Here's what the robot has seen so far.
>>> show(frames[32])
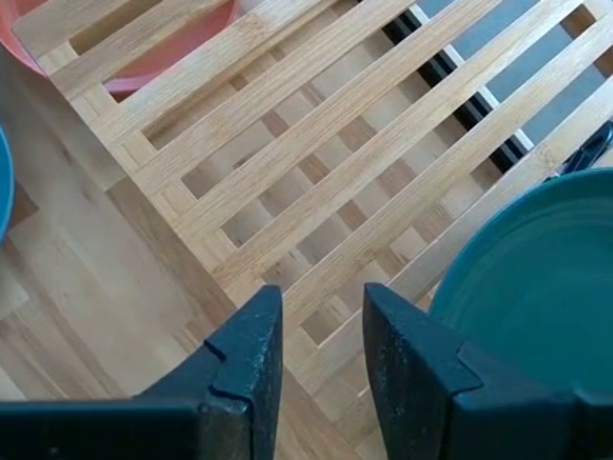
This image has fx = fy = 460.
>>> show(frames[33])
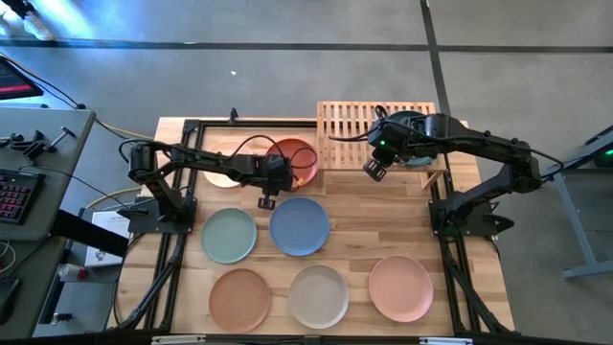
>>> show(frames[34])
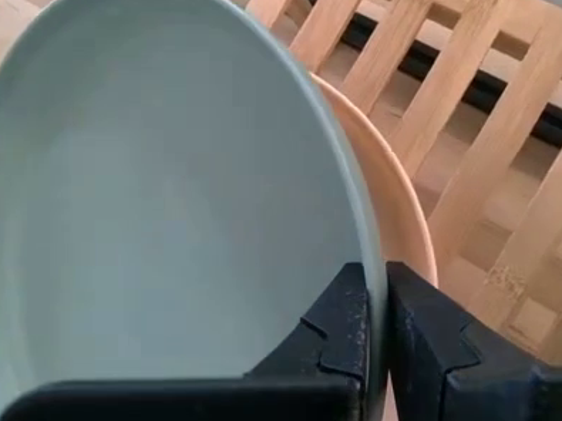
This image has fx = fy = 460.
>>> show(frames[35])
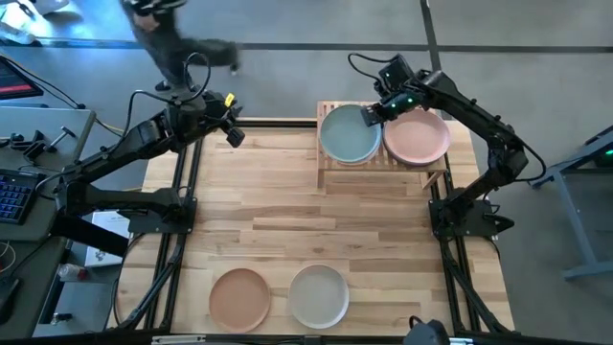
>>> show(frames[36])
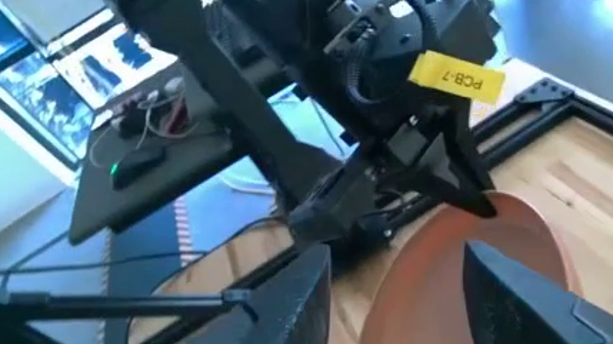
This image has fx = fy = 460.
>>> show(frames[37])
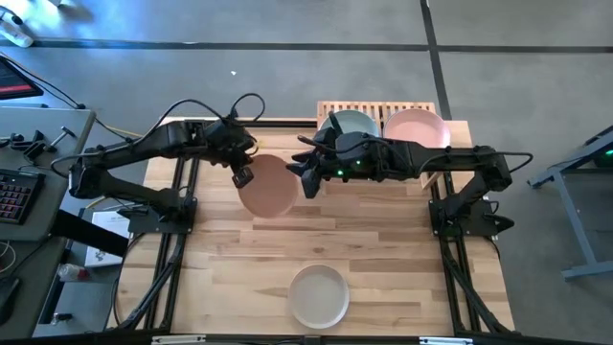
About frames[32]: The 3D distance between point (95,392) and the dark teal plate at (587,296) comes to 12.4 in.
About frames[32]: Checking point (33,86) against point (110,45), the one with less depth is point (110,45).
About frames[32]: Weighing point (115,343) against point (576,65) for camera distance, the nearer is point (576,65).
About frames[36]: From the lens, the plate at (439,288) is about 12.0 in away.
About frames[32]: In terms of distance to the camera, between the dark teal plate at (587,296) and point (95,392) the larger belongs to point (95,392).
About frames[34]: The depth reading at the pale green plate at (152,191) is 6.6 in.
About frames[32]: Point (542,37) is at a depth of 9.5 in.
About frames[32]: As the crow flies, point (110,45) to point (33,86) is 7.9 in.
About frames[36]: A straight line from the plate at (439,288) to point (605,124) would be 16.5 in long.
